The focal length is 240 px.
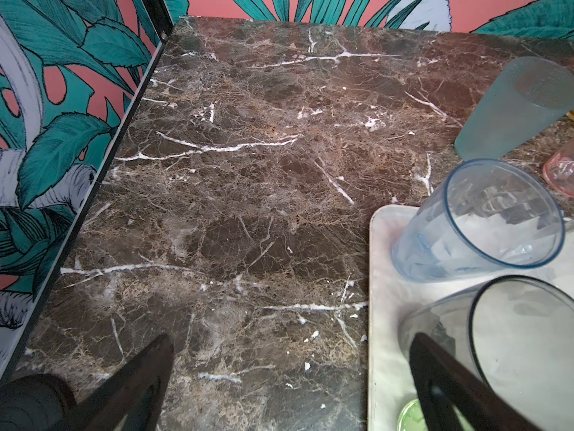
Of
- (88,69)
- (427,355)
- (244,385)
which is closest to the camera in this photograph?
(427,355)

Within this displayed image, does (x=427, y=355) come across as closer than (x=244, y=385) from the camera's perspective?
Yes

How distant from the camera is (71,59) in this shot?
13.86 inches

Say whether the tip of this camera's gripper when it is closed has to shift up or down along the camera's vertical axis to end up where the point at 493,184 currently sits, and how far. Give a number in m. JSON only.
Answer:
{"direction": "up", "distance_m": 0.072}

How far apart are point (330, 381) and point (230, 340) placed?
4.59 inches

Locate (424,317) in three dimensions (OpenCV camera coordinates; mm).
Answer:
(122, 84, 215)

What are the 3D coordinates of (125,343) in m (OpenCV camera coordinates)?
(-0.183, 0.135, 0.280)

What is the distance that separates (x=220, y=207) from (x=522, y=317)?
325 mm

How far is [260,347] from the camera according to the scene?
0.904 ft

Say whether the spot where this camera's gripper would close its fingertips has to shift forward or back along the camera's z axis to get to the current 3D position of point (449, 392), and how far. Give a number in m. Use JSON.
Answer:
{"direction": "back", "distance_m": 0.021}

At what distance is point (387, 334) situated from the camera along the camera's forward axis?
10.83 inches

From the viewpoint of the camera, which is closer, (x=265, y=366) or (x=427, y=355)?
(x=427, y=355)

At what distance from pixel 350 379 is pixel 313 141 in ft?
0.978

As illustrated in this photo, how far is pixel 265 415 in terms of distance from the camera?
0.253 m

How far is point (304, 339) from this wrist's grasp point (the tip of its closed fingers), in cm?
20.1

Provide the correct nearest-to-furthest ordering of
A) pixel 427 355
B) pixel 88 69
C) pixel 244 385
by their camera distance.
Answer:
1. pixel 427 355
2. pixel 244 385
3. pixel 88 69

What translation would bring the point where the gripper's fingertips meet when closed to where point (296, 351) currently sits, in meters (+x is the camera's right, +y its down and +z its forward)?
(0.011, 0.092, 0.178)

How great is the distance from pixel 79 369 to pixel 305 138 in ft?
1.281

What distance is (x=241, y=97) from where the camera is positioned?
1.368 ft

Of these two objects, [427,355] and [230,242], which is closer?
[427,355]

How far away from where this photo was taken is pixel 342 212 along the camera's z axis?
13.17 inches

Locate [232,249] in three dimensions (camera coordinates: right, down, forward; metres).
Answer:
(-0.071, 0.041, 0.318)

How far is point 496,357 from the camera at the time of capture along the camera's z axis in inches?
8.51

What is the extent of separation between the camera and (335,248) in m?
0.316

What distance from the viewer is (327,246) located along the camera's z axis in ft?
1.041

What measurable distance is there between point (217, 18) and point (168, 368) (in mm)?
613

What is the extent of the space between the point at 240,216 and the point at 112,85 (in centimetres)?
34.6
